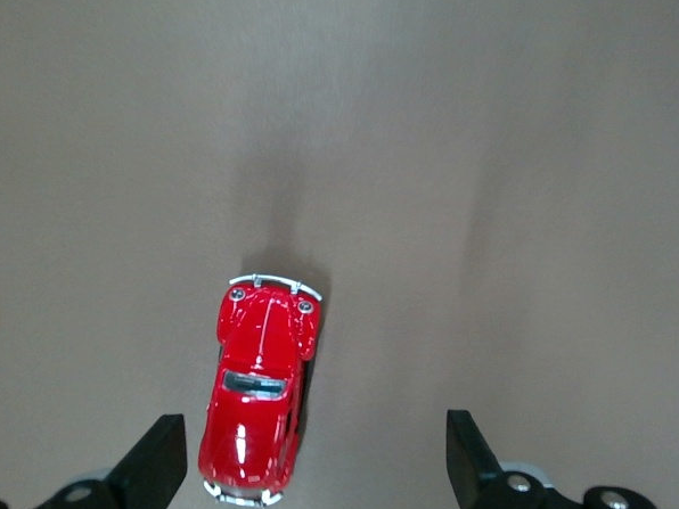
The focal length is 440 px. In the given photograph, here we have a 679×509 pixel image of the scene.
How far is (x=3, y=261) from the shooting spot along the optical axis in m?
0.211

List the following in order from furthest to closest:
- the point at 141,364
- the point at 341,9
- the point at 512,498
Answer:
1. the point at 141,364
2. the point at 341,9
3. the point at 512,498

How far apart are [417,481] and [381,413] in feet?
0.140

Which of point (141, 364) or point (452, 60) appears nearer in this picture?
point (452, 60)

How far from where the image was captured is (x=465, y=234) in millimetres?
208

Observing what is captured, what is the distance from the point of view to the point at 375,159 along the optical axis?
0.203m

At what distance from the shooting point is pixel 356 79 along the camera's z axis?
198 mm

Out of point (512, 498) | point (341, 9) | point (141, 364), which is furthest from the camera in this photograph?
point (141, 364)

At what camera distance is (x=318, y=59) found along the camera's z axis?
0.646 feet

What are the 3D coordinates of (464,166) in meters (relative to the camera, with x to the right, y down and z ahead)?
(0.058, -0.041, 0.203)

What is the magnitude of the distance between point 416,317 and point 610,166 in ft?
0.377

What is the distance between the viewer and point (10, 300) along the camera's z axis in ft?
0.702

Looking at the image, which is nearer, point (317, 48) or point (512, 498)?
point (512, 498)

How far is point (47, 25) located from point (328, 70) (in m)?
0.126

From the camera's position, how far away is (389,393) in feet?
0.724

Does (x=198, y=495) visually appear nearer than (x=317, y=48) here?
No

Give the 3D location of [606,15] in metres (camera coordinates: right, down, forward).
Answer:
(0.119, -0.107, 0.193)

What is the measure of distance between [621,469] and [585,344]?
0.239ft

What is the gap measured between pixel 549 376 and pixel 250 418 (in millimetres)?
147

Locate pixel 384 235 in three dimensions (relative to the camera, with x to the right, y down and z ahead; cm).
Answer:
(2.1, -0.9, 20.9)

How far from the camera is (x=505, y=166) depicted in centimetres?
20.3

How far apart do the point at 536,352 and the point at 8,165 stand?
26.6 cm

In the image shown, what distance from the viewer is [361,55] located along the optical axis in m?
0.196
